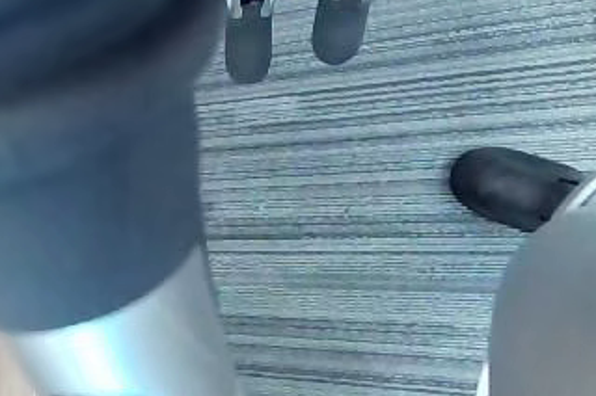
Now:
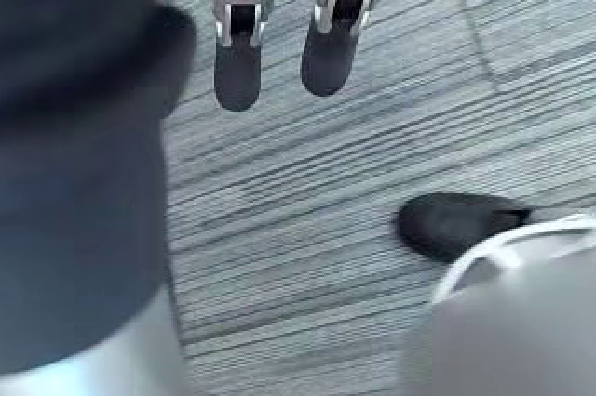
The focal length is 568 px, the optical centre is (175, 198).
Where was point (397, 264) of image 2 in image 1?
[440, 210]
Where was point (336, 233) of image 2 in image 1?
[388, 167]
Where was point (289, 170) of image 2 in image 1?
[357, 90]
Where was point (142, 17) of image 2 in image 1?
on the gripper
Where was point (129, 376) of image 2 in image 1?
moved
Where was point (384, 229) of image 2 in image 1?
[437, 172]
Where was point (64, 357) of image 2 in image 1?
moved
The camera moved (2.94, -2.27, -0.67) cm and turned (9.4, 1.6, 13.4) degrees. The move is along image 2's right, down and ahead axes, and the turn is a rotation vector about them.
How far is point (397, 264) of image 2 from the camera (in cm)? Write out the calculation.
In image 1: (440, 210)
Lens distortion: small
With the camera's turn undone = (440, 210) rotated by (-9.4, -1.6, -13.4) degrees = (429, 243)
Parallax in x = 429 - 397 = 32 px
Pixels from centre = 429 - 175 = 254 px
Depth = (focal length · move right - pixels from centre · move ahead) / parallax = (568 · 2.94 - 254 · (-0.67)) / 32 = (1669.92 - (-170.18)) / 32 = 1840.1 / 32 = 57.5 cm
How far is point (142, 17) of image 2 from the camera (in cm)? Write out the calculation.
In image 1: it moves with the camera, so can't triangulate
Depth by eye ≈ 6.4 cm
